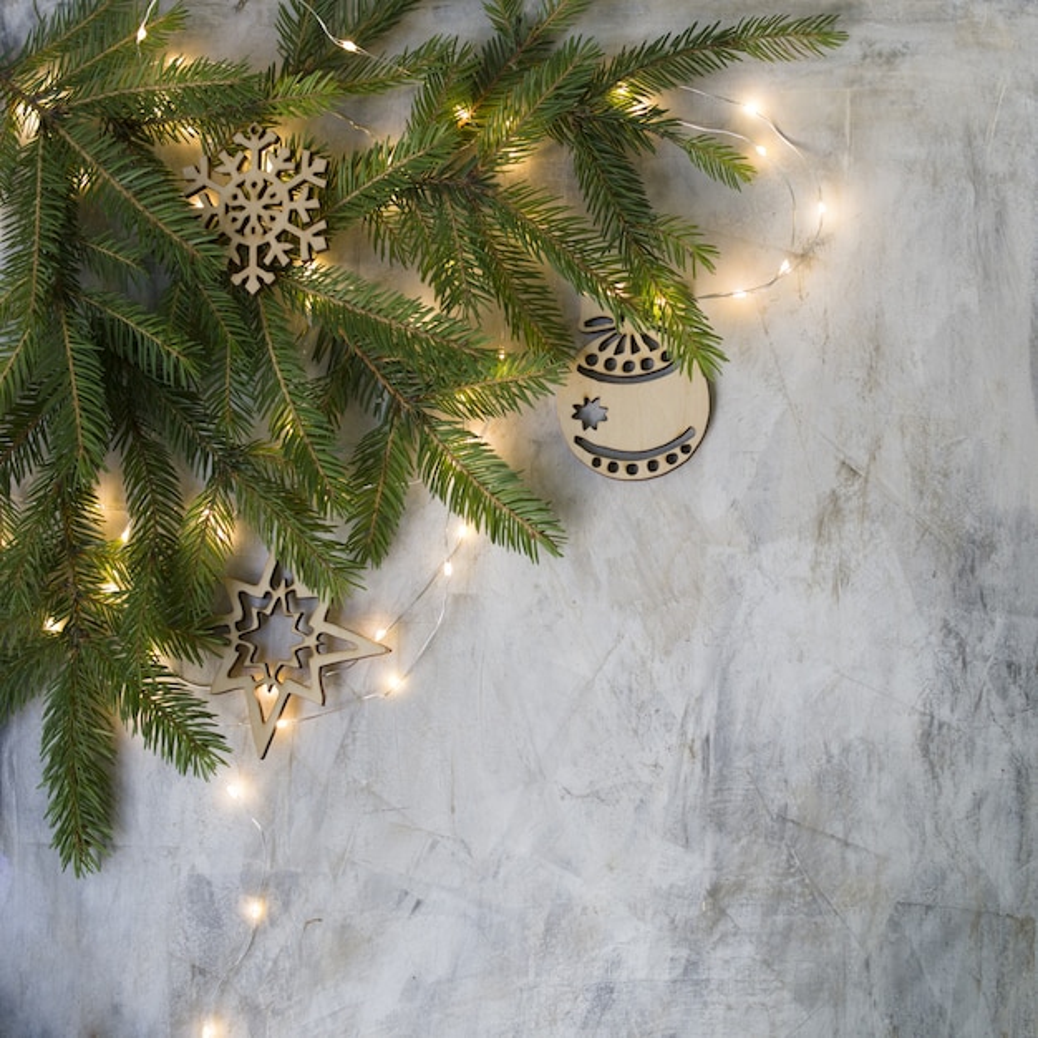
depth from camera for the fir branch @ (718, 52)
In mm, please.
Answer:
895
